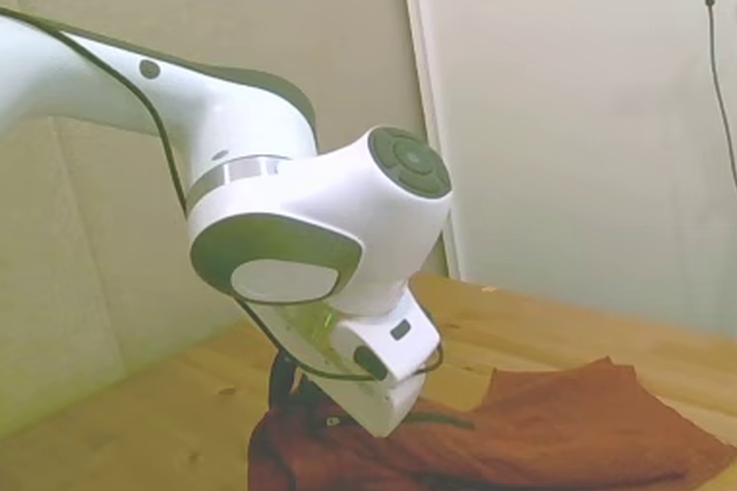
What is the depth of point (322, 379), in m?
0.658
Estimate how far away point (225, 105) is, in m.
0.546
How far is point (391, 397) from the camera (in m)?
0.611
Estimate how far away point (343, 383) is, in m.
0.646
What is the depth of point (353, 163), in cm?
51.4
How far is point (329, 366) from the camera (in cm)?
64.6
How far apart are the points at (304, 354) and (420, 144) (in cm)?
23.3
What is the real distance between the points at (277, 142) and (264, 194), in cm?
5.3
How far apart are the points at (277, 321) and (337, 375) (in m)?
0.071
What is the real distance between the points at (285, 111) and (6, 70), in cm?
18.7
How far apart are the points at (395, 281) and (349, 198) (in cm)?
9.1
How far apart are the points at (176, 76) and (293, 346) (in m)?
0.259
